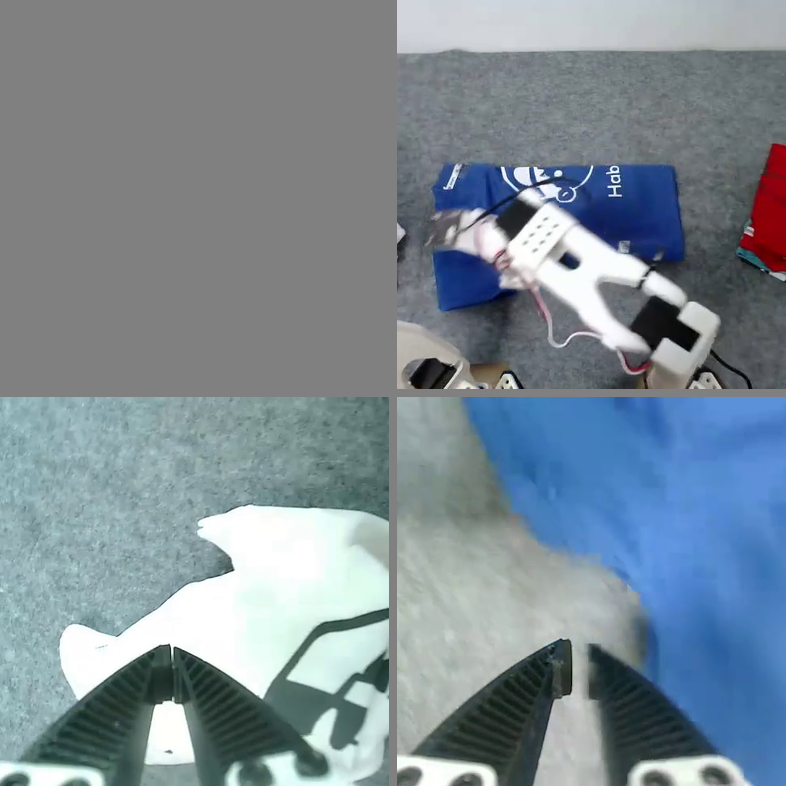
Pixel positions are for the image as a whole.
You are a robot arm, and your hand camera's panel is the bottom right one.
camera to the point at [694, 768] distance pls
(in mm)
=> 73 mm
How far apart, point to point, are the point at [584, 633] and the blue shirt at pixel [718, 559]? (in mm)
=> 75 mm
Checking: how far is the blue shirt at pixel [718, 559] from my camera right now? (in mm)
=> 171 mm
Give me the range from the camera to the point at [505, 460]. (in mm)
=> 154 mm
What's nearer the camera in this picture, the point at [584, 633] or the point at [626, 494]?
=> the point at [626, 494]
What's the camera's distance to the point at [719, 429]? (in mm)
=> 150 mm
